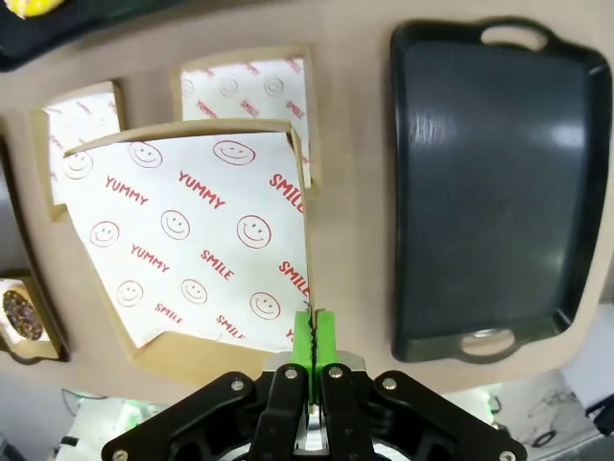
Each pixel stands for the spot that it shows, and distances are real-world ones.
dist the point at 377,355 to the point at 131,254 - 37.1 cm
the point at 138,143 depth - 13.7 cm
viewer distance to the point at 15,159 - 34.0 cm
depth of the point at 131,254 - 16.2 cm
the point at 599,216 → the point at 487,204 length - 17.2 cm
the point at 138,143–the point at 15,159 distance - 38.4 cm
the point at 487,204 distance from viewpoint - 35.4 cm
